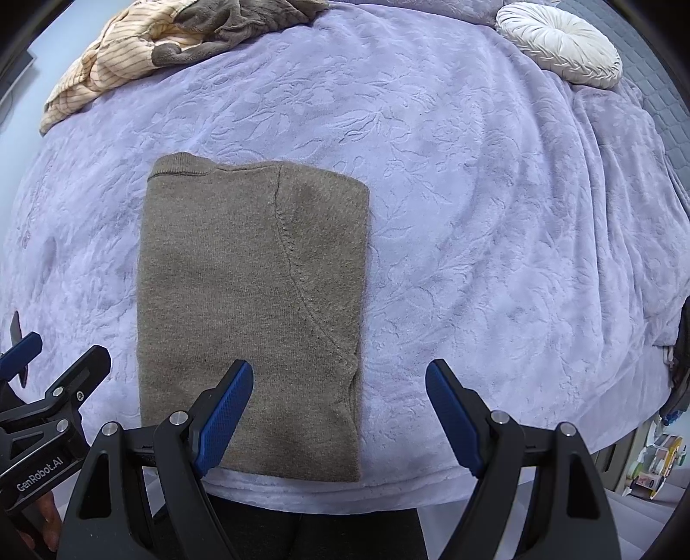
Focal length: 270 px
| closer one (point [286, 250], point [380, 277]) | point [286, 250] |
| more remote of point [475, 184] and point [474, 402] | point [475, 184] |
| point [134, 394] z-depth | 20.6 centimeters |
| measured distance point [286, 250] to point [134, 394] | 22.9 centimeters |
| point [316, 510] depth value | 21.8 centimeters |
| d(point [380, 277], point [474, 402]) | 16.7 centimeters |
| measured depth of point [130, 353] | 21.7 centimeters |
